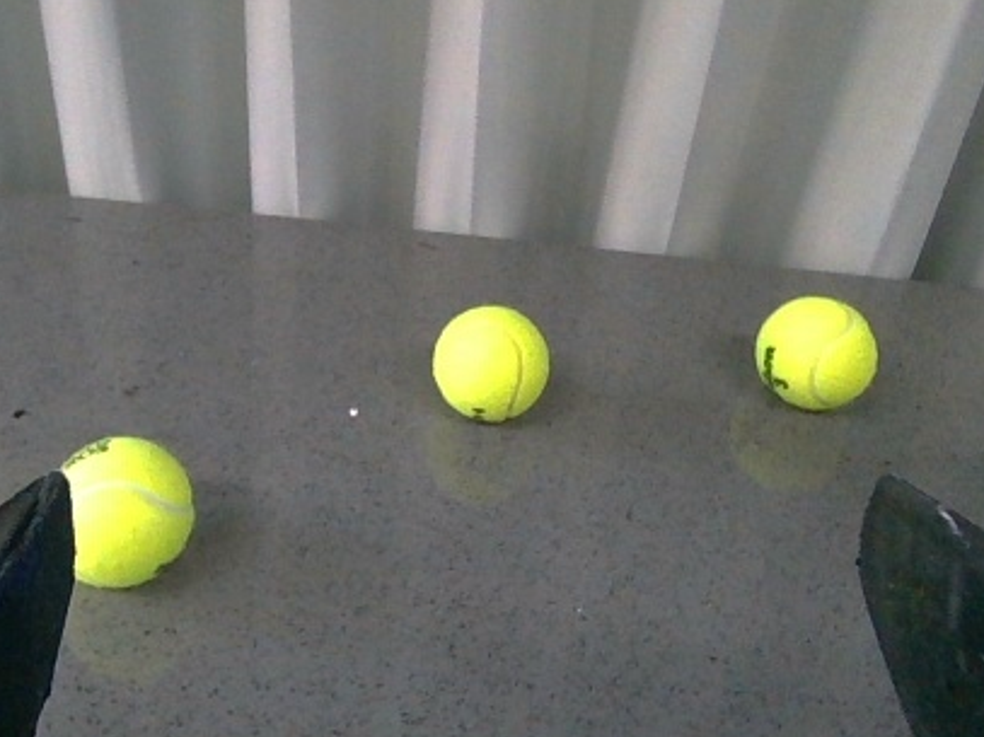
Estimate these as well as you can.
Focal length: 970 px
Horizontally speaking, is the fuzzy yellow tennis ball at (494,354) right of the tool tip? Yes
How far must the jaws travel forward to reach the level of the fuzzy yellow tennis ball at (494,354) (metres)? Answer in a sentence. Depth-wise, along the approach, the fuzzy yellow tennis ball at (494,354) lies in front of the fingers by 0.375 metres.
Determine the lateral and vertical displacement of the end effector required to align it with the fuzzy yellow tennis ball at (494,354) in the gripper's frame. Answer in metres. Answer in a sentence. In the tool frame, pointing the fingers straight at the fuzzy yellow tennis ball at (494,354) calls for a shift of 0.060 metres right and 0.218 metres down.
